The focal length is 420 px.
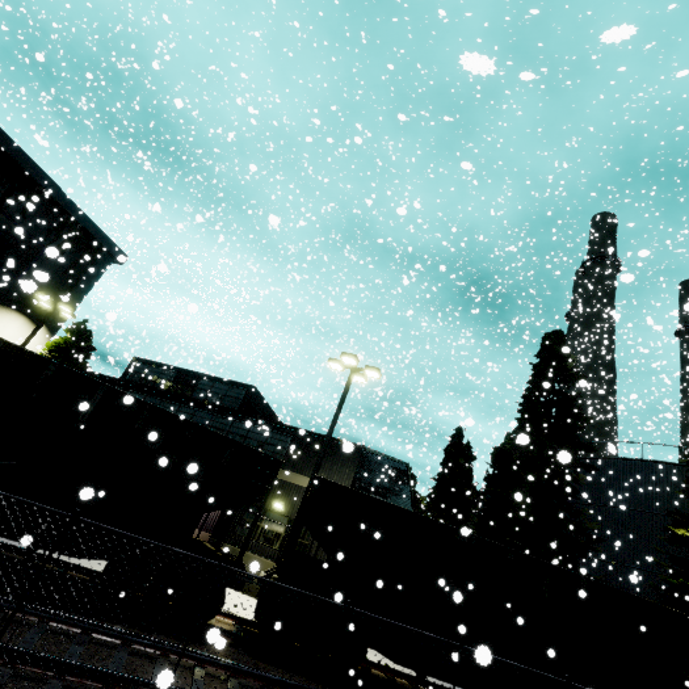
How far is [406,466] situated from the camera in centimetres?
3274

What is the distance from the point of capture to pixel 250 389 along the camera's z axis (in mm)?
28976

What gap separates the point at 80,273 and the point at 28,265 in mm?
3110

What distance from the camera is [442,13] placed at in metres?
7.11

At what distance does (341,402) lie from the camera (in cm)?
1812

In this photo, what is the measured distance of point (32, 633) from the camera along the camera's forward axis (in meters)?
7.50

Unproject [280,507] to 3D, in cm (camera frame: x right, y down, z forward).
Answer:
(-306, 791, 2113)

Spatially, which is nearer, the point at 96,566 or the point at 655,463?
the point at 96,566

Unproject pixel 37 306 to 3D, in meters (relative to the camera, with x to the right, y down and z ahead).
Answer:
(-18.87, -2.40, 27.28)

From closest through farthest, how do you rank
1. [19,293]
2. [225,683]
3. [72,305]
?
[225,683] → [19,293] → [72,305]

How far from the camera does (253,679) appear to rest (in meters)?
8.58

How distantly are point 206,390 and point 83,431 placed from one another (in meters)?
19.9

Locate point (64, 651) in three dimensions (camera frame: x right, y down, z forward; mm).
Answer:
(-4511, 4981, 7391)

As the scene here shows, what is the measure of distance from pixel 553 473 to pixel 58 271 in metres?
32.5

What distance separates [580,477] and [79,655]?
25954 millimetres

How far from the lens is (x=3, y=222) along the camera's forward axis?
24847 mm

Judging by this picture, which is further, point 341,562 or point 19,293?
point 19,293

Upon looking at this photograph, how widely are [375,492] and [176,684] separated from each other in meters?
18.9

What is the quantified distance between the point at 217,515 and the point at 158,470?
14.7 metres

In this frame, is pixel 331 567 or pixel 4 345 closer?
pixel 4 345

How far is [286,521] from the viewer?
21.0 meters

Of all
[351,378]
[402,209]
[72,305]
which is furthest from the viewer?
[72,305]

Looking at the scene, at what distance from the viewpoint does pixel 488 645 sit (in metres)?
11.3
